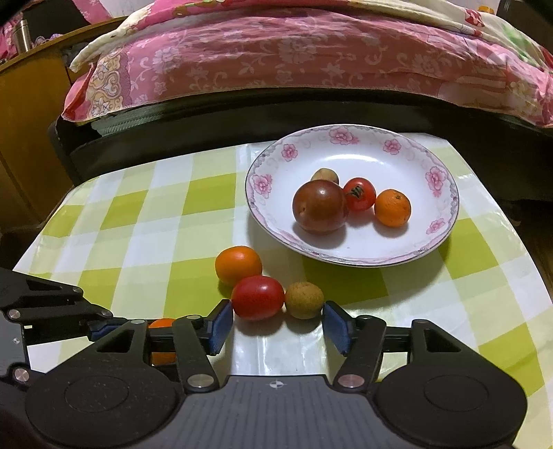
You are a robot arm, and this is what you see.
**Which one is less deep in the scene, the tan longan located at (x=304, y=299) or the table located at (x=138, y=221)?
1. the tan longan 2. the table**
1

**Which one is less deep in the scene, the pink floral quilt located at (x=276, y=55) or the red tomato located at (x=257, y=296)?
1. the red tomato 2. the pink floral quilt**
1

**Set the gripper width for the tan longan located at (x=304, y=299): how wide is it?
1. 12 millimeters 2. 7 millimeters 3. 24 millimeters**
3

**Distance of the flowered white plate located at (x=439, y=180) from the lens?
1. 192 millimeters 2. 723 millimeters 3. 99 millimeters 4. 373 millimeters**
1

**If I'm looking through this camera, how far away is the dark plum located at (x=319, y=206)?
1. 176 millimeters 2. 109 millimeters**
1

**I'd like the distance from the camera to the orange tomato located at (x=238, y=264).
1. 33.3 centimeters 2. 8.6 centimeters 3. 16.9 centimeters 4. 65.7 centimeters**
3

